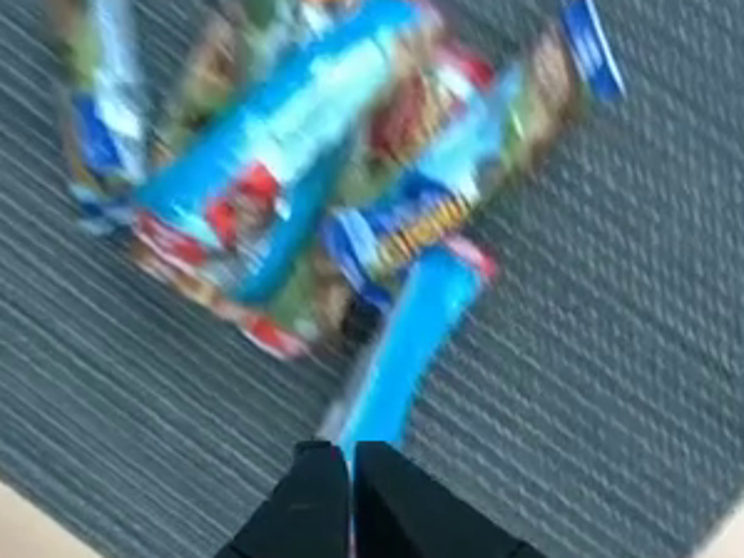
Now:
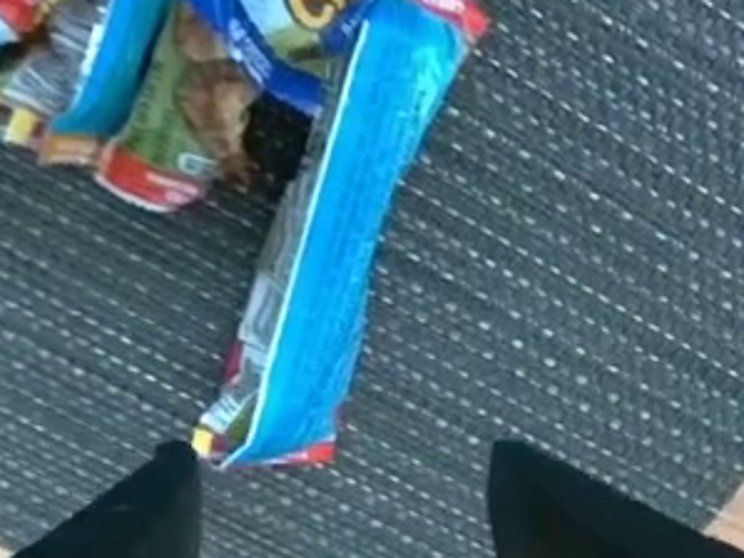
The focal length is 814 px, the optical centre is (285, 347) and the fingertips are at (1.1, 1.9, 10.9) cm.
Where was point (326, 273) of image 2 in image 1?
[380, 405]
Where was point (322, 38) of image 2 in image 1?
[396, 272]
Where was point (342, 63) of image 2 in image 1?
[402, 283]
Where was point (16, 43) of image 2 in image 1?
[222, 251]
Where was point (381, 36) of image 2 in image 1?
[429, 271]
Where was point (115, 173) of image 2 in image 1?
[257, 330]
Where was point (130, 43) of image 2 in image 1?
[281, 257]
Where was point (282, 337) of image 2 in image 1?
[346, 439]
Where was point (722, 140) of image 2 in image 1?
[645, 359]
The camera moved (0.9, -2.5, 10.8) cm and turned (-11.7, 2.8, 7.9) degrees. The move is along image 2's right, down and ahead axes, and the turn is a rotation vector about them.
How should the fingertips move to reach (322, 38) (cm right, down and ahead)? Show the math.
In image 1: (396, 272)
Lens distortion: small
With the camera's turn undone = (396, 272) rotated by (11.7, -2.8, -7.9) degrees = (336, 87)
Parallax in y = 87 − 38 = 49 px
Pixels from centre = 87 − 347 = -260 px
Depth = (focal length × move down − pixels from centre × move ahead) ÷ parallax = (814 × (-2.5) − (-260) × 10.8) ÷ 49 = (-2035 − (-2808)) ÷ 49 = 773 ÷ 49 = 15.8 cm
Right of the camera = (x − centre x) × depth ÷ focal length = (322 − 285) × 15.8 ÷ 814 = 0.7 cm
Down from the camera = (y − centre y) × depth ÷ focal length = (38 − 347) × 15.8 ÷ 814 = -6.0 cm
From the fingertips = (right, down, depth) − fingertips = (0.7, -6.0, 15.8) − (1.1, 1.9, 10.9) = (-0.4, -7.9, 4.9) cm
Between the fingers? no
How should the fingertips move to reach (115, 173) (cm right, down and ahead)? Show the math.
In image 1: (257, 330)
Lens distortion: small
With the camera's turn undone = (257, 330) rotated by (11.7, -2.8, -7.9) degrees = (202, 168)
Parallax in x = 202 − 115 = 87 px
Pixels from centre = 202 − 285 = -83 px
Depth = (focal length × move right − pixels from centre × move ahead) ÷ parallax = (814 × 0.9 − (-83) × 10.8) ÷ 87 = (732.6 − (-896.4)) ÷ 87 = 1629 ÷ 87 = 18.7 cm
Right of the camera = (x − centre x) × depth ÷ focal length = (115 − 285) × 18.7 ÷ 814 = -3.9 cm
Down from the camera = (y − centre y) × depth ÷ focal length = (173 − 347) × 18.7 ÷ 814 = -4.0 cm
From the fingertips = (right, down, depth) − fingertips = (-3.9, -4.0, 18.7) − (1.1, 1.9, 10.9) = (-5.0, -5.9, 7.8) cm
Between the fingers? no
